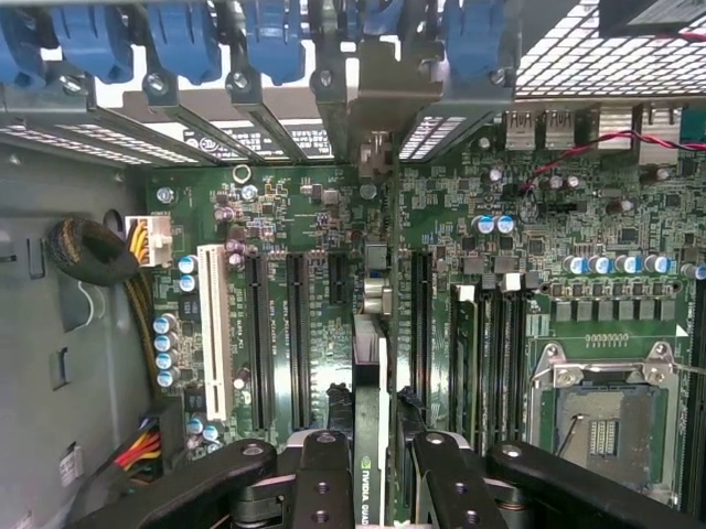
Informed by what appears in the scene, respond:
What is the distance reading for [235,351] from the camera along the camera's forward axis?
0.724 feet

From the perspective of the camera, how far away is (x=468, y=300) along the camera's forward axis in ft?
0.663

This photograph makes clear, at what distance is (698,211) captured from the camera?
21.3 centimetres

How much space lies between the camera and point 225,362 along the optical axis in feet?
0.705

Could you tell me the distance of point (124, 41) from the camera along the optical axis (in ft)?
0.311

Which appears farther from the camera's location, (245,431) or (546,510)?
(245,431)

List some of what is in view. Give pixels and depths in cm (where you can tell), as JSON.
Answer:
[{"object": "blue latches", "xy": [277, 38], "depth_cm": 8.9}, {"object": "gpu", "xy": [372, 376]}, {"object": "motherboard", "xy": [288, 220], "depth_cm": 21.5}]

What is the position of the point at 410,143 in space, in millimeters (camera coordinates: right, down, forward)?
(22, -47, 162)

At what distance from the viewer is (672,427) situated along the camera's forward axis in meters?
0.224

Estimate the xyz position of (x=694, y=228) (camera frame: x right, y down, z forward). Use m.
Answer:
(0.170, -0.020, 0.213)

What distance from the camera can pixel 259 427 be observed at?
0.223 meters

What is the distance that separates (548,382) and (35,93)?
235mm

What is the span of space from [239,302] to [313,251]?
45mm

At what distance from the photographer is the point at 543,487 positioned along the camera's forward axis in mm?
88

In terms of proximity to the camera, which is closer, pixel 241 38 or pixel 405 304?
pixel 241 38

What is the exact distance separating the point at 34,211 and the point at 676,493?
1.063 feet

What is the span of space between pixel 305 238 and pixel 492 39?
0.141 meters

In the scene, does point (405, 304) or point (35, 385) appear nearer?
point (35, 385)
